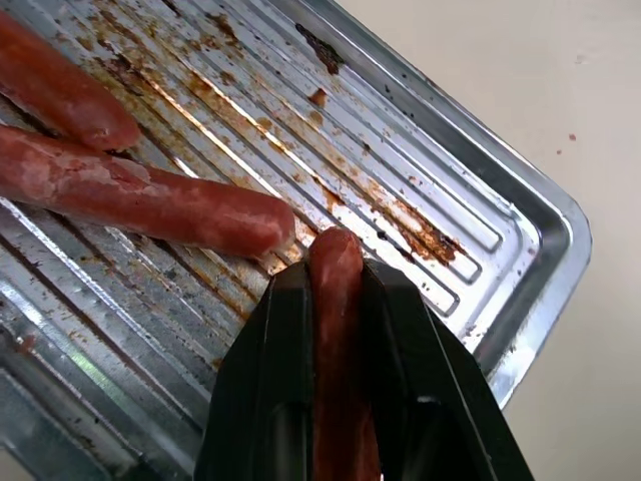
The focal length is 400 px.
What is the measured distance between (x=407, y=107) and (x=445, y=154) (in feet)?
0.068

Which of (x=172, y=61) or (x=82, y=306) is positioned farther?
(x=172, y=61)

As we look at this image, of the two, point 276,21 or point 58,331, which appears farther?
point 276,21

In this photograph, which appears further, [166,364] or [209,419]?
[166,364]

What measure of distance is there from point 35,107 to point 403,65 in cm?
11.1

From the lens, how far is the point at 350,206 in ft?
0.407

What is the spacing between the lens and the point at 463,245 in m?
0.125

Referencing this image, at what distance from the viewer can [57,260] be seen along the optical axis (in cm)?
10.4

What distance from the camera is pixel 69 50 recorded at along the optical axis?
0.124 meters

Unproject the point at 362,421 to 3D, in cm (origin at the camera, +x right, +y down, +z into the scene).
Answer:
(1.0, 3.6, 7.9)

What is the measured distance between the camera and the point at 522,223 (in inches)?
5.10

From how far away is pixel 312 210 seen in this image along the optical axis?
121mm

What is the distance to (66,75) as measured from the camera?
10.6 centimetres

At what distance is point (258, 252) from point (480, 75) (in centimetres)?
11.8

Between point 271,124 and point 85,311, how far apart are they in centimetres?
7.7

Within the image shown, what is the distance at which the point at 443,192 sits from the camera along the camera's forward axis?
0.427 feet

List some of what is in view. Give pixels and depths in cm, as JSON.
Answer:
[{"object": "reddish-brown sausage", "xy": [338, 252], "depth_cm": 9.3}]

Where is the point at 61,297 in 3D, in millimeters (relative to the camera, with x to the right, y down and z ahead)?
(-65, 15, 102)
